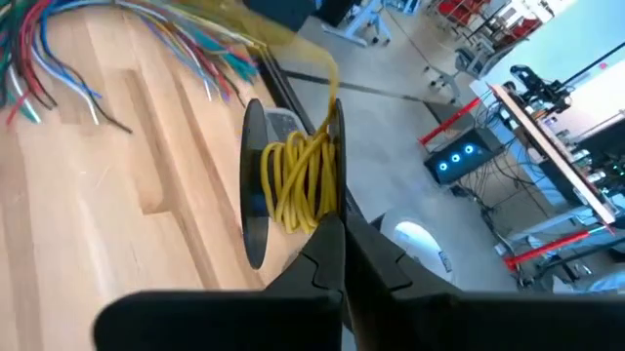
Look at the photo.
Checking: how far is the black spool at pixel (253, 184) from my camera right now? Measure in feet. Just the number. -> 0.4
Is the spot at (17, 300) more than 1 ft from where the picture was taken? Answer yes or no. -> no
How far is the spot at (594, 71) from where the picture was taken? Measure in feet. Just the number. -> 10.4
